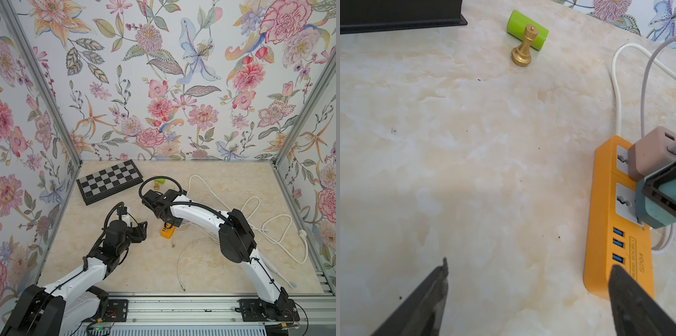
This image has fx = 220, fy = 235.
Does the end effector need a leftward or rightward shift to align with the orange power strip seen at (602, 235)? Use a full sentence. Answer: In the photo, the orange power strip seen at (602, 235) is found to the right of the gripper.
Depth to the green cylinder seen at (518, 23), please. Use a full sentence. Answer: The z-distance from the camera to the green cylinder seen at (518, 23) is 31 cm.
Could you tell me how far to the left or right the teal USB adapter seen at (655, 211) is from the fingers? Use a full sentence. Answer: To be in line with the teal USB adapter seen at (655, 211), the fingertips should slide 11 cm right.
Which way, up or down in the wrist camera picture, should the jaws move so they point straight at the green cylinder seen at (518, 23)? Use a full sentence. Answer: In the camera picture, the jaws need to travel toward the green cylinder seen at (518, 23) by going up.
